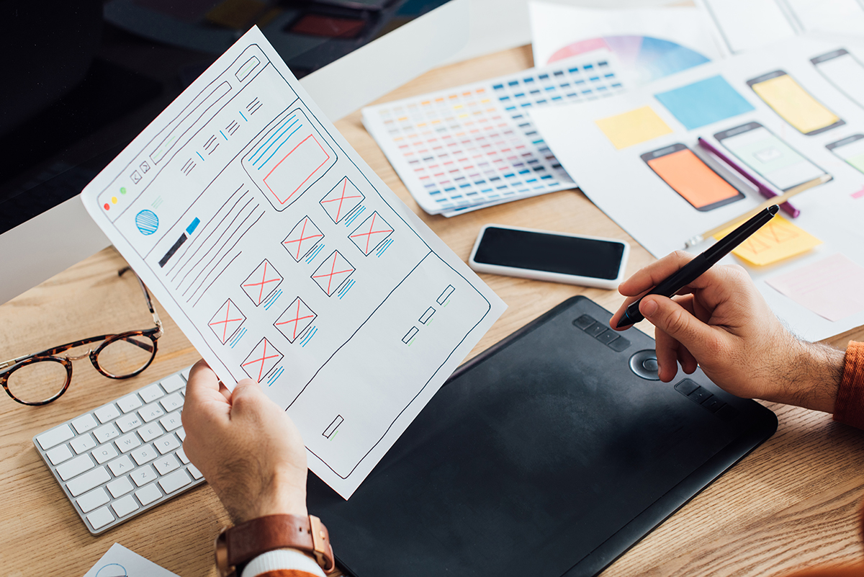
What would you say the width of the stylus pen located at (700, 264) is?

1.3 centimetres, roughly.

The apple keyboard located at (122, 455) or the printed color palette located at (482, 135), farther from camera?

The printed color palette is further.

Whats the length of the stylus pen located at (700, 264)

It's about 15.6 centimetres long.

Length of the paper wireframe sketch located at (289, 260)?

around 28.4 centimetres

What would a ruler say the smartphone located at (549, 256) is, lengthwise?

My estimate is 14.4 centimetres.

What's the paper wireframe sketch located at (289, 260)'s width?

roughly 17.9 centimetres

Which one's further back, the stylus pen located at (700, 264) or the smartphone located at (549, 256)?

The smartphone is further.

